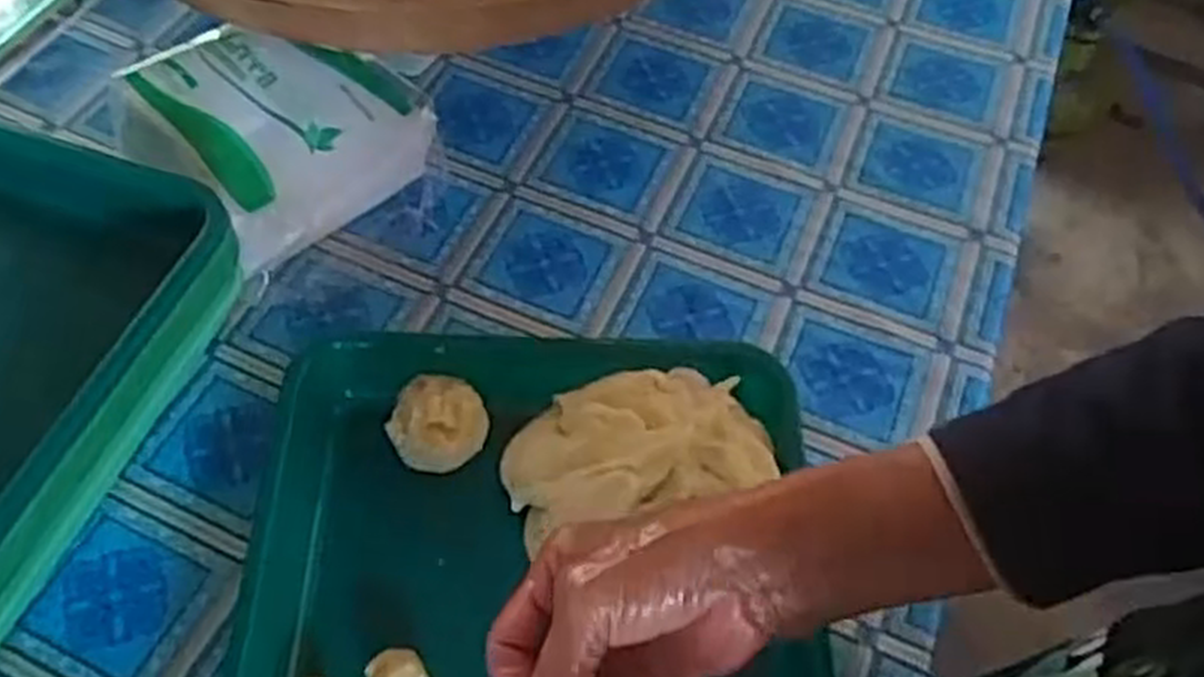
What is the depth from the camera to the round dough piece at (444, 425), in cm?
55.7
